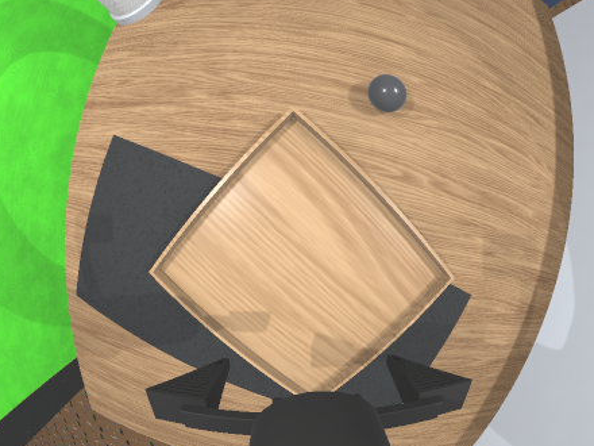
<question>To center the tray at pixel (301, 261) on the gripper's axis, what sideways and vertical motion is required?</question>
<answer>To face the tray head-on, the hand should translate 0.001 m left and 0.041 m up.</answer>
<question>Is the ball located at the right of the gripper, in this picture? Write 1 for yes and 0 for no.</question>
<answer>1</answer>
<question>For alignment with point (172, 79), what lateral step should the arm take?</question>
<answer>Compared with the fingertips, point (172, 79) sits off to the side by 0.158 m left.</answer>
